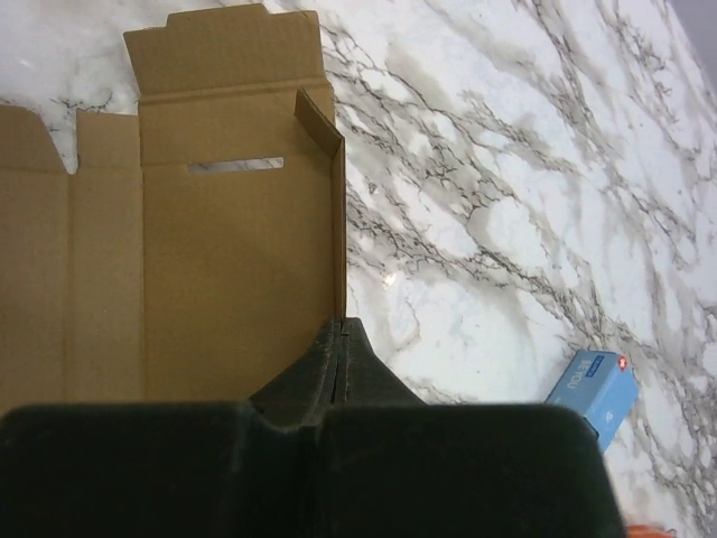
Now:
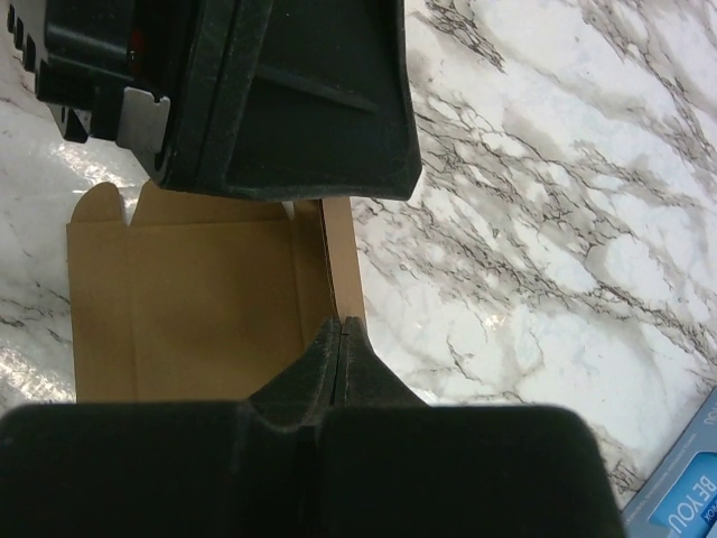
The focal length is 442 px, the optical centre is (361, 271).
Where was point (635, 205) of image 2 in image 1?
[519, 167]
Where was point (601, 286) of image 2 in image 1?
[481, 251]
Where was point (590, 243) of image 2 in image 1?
[474, 205]
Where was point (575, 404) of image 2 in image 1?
[450, 376]
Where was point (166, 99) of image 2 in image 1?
moved
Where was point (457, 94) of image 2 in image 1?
[333, 17]
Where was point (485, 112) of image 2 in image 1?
[366, 44]
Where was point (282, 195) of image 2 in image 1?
moved
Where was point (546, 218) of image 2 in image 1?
[429, 174]
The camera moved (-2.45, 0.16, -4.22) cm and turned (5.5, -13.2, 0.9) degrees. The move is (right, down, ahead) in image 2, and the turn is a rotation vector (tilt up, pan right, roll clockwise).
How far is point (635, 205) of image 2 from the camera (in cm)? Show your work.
Match in image 1: (519, 167)
Lens distortion: small
With the camera's turn undone = (519, 167) rotated by (-5.5, 13.2, -0.9) degrees = (640, 198)
Disparity in y = 198 - 205 = -7 px, too small to triangulate
Depth by eye ≈ 32.7 cm
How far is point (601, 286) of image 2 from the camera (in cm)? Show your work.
Match in image 1: (481, 251)
Lens distortion: small
With the camera's turn undone = (481, 251) rotated by (-5.5, 13.2, -0.9) degrees = (600, 291)
Disparity in y = 291 - 286 = 5 px, too small to triangulate
Depth by eye ≈ 30.4 cm
